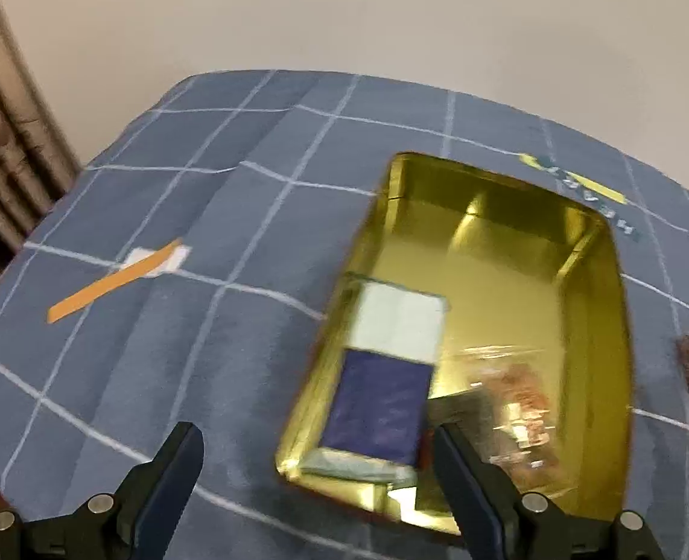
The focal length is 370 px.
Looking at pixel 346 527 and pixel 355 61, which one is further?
pixel 355 61

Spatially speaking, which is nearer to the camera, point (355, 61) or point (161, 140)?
point (161, 140)

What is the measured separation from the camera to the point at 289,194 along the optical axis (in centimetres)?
30.7

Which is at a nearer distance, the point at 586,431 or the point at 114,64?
the point at 586,431

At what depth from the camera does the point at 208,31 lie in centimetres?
44.5

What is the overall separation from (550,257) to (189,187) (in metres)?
0.32

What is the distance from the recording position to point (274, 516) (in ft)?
0.53

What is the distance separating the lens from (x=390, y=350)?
0.20 meters

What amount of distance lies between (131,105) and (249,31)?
319mm

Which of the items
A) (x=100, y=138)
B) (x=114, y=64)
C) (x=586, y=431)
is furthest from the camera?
(x=100, y=138)

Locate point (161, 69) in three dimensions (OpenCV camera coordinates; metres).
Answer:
(-0.302, -0.379, 0.514)

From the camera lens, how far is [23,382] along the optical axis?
0.674 feet

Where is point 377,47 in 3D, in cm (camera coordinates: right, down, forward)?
(4.9, -30.8, 42.0)

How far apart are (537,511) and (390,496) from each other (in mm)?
121

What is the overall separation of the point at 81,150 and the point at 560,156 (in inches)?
38.76

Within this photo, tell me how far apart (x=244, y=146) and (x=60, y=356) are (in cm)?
26.7

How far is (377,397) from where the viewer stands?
7.44 inches

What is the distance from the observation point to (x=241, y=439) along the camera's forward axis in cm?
18.3

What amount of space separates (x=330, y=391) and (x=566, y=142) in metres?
0.41

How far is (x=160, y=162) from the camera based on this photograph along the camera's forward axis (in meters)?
0.35

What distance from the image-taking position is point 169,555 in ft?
0.48

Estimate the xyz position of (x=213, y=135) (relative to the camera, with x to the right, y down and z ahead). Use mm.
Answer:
(-143, -167, 380)

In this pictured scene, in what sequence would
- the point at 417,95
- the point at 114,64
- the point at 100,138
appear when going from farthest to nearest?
the point at 100,138 → the point at 114,64 → the point at 417,95
